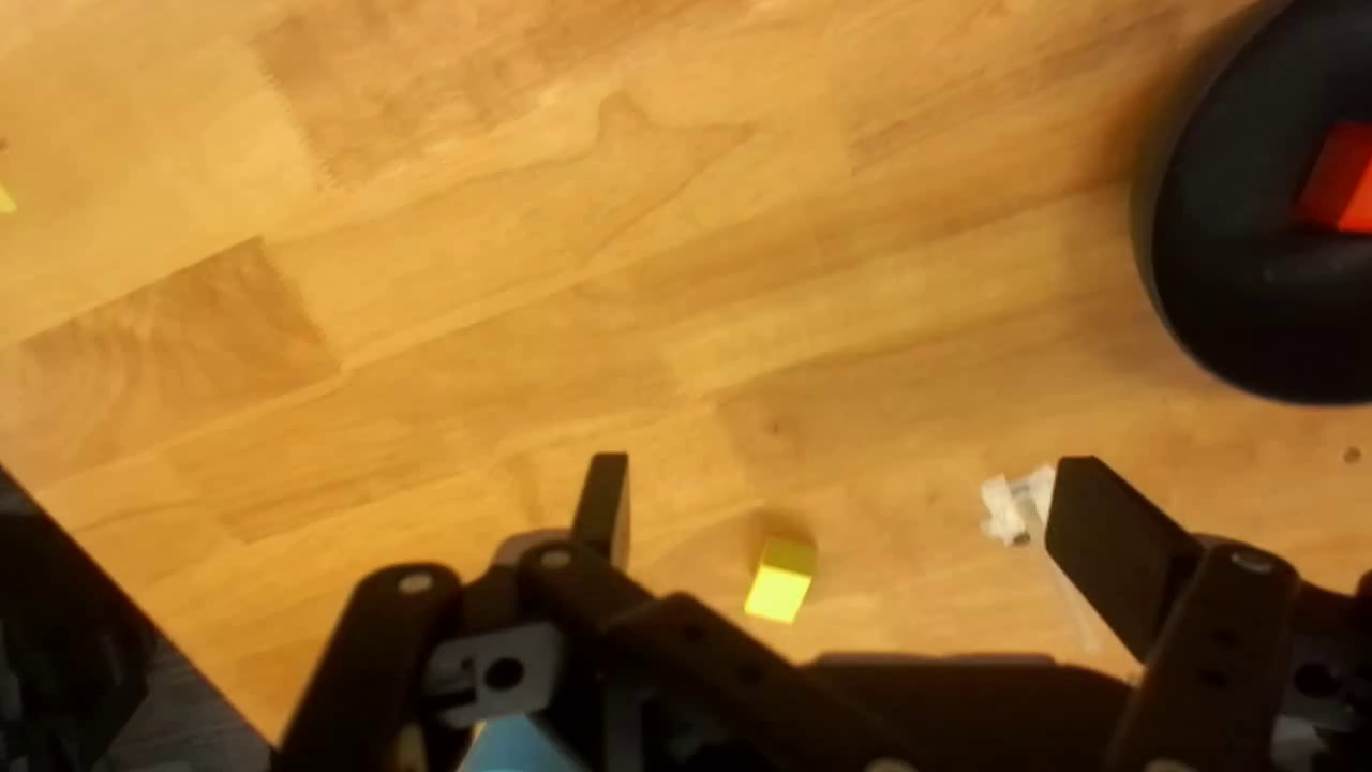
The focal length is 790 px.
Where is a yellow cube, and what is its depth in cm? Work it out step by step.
Location: (784, 577)
Opposite edges: (768, 619), (795, 542)
Apparent size = √((795 − 768)² + (619 − 542)²) = 82 px
True size ≈ 4.4 cm
Distance = focal length × true size / apparent size = 790 × 4.4 / 82 = 42.4 cm
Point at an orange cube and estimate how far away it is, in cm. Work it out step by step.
Location: (1336, 199)
Opposite edges: (1334, 129), (1334, 229)
Apparent size = 229 − 129 = 100 px
True size ≈ 4.1 cm
Distance = focal length × true size / apparent size = 790 × 4.1 / 100 = 32.4 cm
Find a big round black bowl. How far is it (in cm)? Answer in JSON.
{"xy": [1259, 280], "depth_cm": 34.2}
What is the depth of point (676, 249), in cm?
36.3
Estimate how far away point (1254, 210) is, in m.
0.333
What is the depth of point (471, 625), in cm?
10.9
